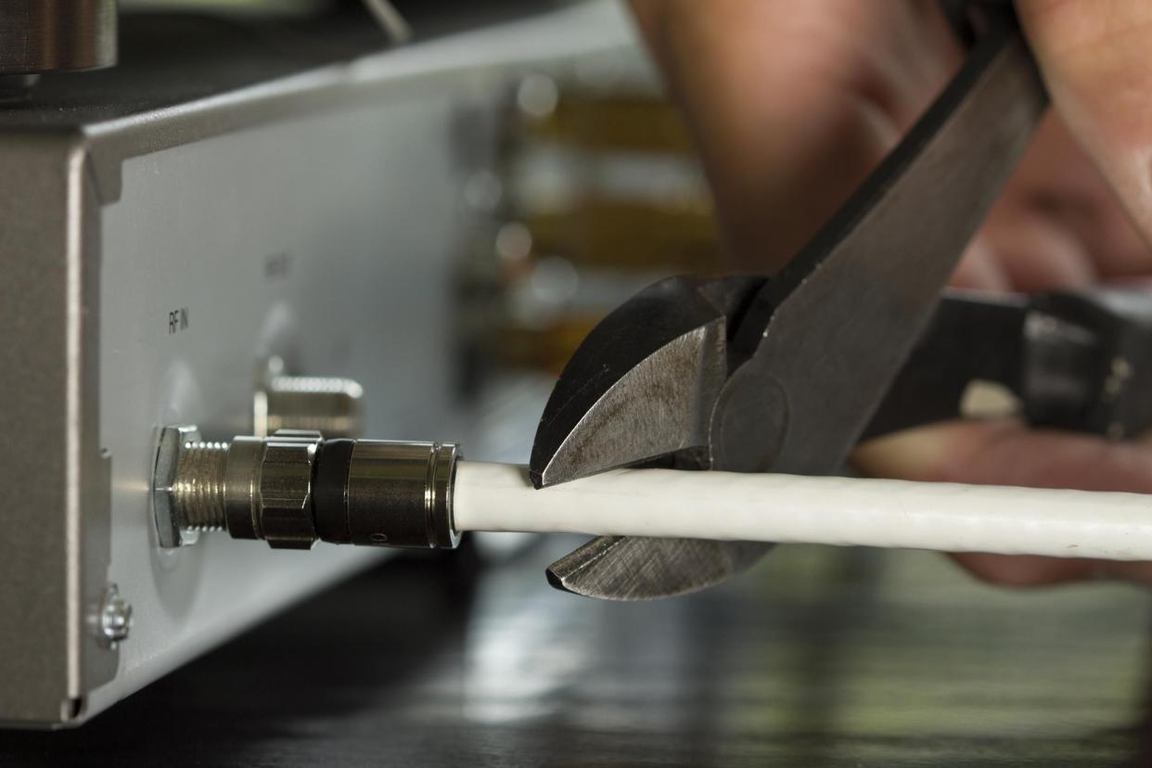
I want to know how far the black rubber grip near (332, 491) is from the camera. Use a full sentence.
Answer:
The depth of the black rubber grip near (332, 491) is 23.2 centimetres.
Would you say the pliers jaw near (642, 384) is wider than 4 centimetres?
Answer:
No
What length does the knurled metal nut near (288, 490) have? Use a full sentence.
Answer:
The length of the knurled metal nut near (288, 490) is about 1.2 centimetres.
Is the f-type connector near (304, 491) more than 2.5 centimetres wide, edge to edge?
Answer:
No
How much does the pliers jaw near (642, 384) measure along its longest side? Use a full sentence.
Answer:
From one end to the other, the pliers jaw near (642, 384) is roughly 3.1 centimetres.
